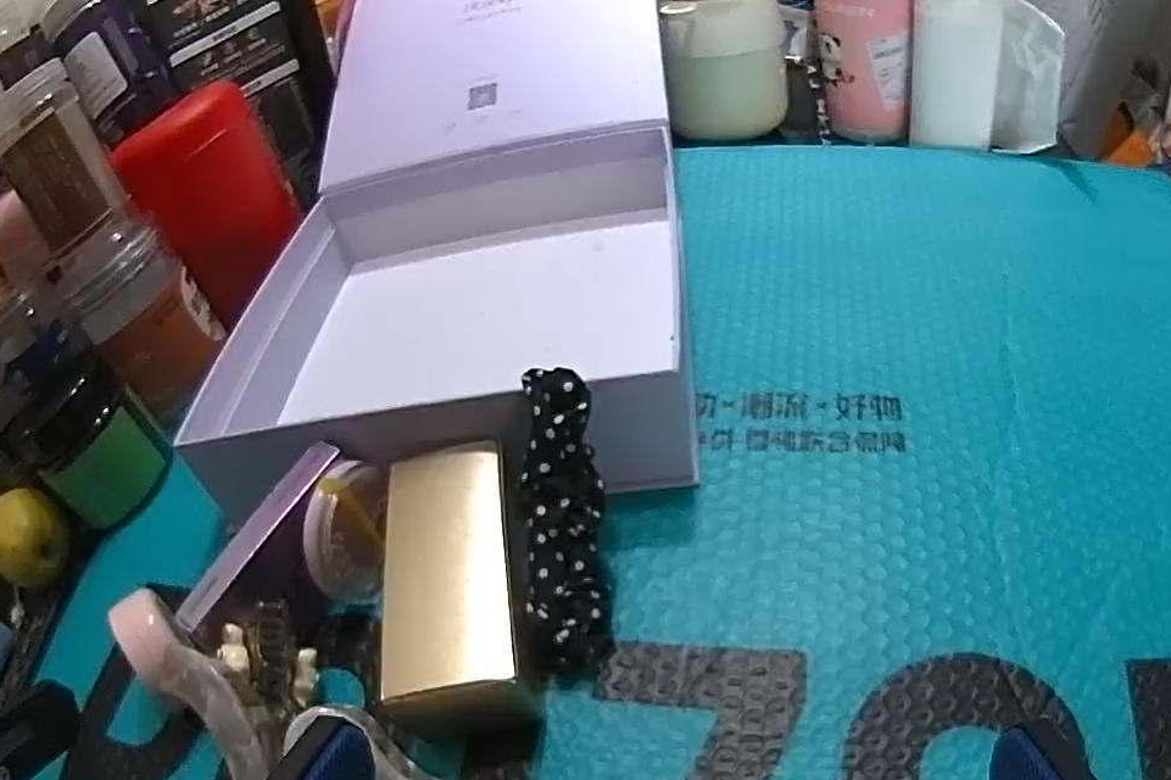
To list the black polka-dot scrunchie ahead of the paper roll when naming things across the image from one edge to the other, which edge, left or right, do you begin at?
left
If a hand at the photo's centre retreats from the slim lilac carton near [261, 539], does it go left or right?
right
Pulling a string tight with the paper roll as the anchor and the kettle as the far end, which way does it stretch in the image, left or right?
left
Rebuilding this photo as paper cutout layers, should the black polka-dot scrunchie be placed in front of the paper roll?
yes
